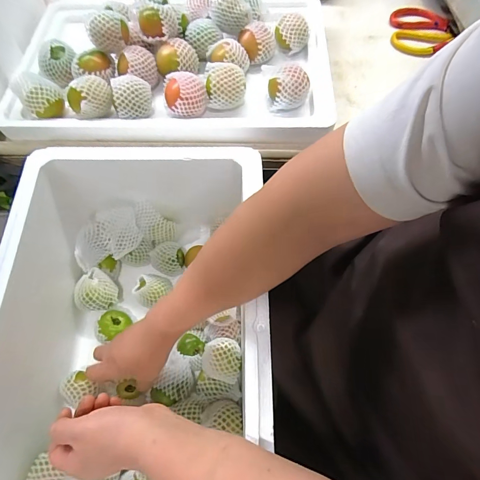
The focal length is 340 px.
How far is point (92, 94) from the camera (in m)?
0.47
